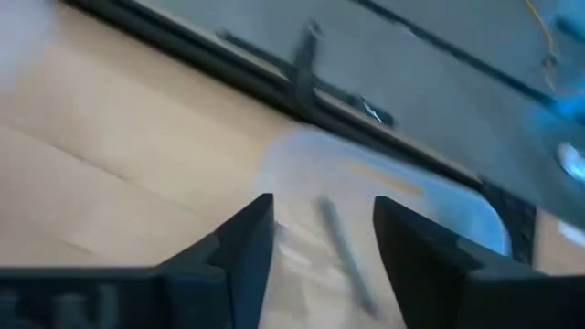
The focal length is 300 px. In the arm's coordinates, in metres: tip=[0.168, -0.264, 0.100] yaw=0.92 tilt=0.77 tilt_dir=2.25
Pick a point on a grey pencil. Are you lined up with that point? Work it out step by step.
Grey pencil: at (343, 256)
Spot straight below the gripper: (269, 248)
Error right in the picture ≈ 0.058 m
Error up in the picture ≈ -0.004 m
Picture right, in the arm's axes = (cos(yaw), sin(yaw)) = (cos(0.92), sin(0.92)) = (0.606, 0.796)
Picture up, in the arm's axes = (-sin(yaw), cos(yaw)) = (-0.796, 0.606)
Move = error right * picture right + error up * picture up = 0.058 * (0.606, 0.796) + (-0.004) * (-0.796, 0.606) = (0.038, 0.044) m
Target = tip + move = (0.168, -0.264) + (0.038, 0.044) = (0.206, -0.220) m
Length of the move = sqrt(0.038^2 + 0.044^2) = 0.058 m
Lined up (within 0.02 m)? 0.058 >= 0.02, so no
